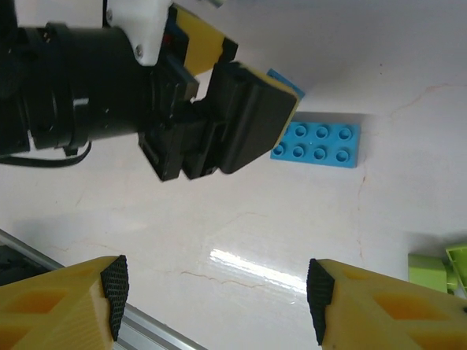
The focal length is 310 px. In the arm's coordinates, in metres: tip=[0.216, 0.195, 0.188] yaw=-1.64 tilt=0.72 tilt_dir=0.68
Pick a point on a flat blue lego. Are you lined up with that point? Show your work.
Flat blue lego: pixel (317, 143)
Spot straight below the gripper: (331, 211)
Offset right in the image ~ -0.006 m
Offset up in the image ~ 0.053 m
Image right, in the arm's axes = (cos(yaw), sin(yaw)) = (cos(-1.64), sin(-1.64)) = (-0.069, -0.998)
Image up, in the arm's axes = (-sin(yaw), cos(yaw)) = (0.998, -0.069)
Move = offset right * image right + offset up * image up = -0.006 * (-0.069, -0.998) + 0.053 * (0.998, -0.069) = (0.053, 0.002) m
Target = tip + move = (0.216, 0.195) + (0.053, 0.002) = (0.269, 0.197) m
Distance to move = sqrt(0.053**2 + 0.002**2) = 0.053 m
Lined up (within 0.02 m)? 0.053 >= 0.02, so no
